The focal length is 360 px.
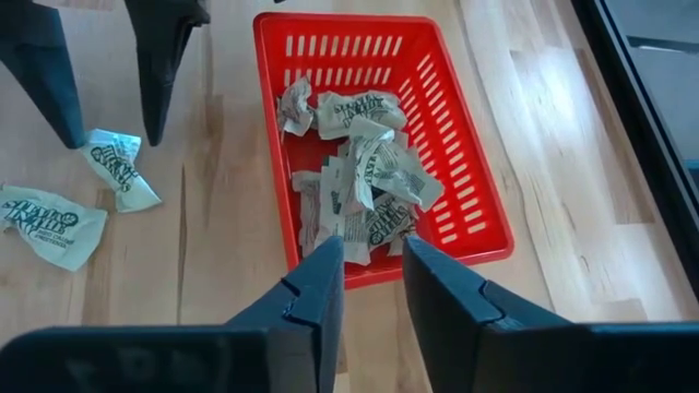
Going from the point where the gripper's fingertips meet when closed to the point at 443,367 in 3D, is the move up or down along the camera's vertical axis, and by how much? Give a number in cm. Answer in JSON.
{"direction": "down", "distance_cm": 1.8}

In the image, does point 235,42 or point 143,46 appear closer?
point 143,46

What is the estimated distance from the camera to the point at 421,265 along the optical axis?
86 millimetres

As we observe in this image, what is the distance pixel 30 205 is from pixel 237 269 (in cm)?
10.6

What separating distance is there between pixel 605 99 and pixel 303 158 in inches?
11.16

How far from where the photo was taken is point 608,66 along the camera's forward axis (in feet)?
1.07

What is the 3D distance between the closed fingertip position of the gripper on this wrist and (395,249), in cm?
10.1

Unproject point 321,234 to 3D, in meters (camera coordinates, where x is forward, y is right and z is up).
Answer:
(0.195, -0.014, -0.021)

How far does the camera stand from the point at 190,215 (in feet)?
0.66

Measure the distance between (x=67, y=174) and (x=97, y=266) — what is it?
5.6cm

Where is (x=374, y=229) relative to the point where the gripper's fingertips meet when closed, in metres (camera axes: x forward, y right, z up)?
(0.092, 0.004, -0.001)

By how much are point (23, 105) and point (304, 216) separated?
173 mm

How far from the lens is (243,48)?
250 millimetres

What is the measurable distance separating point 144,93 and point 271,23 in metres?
0.08

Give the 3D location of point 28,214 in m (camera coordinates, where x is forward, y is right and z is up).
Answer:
(0.174, -0.157, -0.010)

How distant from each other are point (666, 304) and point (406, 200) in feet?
0.72

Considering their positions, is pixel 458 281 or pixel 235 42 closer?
pixel 458 281

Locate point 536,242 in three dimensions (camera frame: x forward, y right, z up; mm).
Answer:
(249, 133, -34)

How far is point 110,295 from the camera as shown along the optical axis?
180 mm

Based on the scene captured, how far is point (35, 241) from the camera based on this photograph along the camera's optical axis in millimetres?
170

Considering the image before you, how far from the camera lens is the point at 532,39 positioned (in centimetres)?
32.5

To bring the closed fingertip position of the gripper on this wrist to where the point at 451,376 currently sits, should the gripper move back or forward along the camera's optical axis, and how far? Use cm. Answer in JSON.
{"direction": "back", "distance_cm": 3.8}

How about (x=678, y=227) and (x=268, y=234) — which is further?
(x=678, y=227)

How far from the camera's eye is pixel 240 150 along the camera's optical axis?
0.22 metres

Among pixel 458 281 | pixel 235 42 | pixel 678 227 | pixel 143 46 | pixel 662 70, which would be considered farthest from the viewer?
pixel 662 70

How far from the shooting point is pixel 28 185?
0.618ft

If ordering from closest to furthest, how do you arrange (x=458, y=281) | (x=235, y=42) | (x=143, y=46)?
(x=458, y=281), (x=143, y=46), (x=235, y=42)
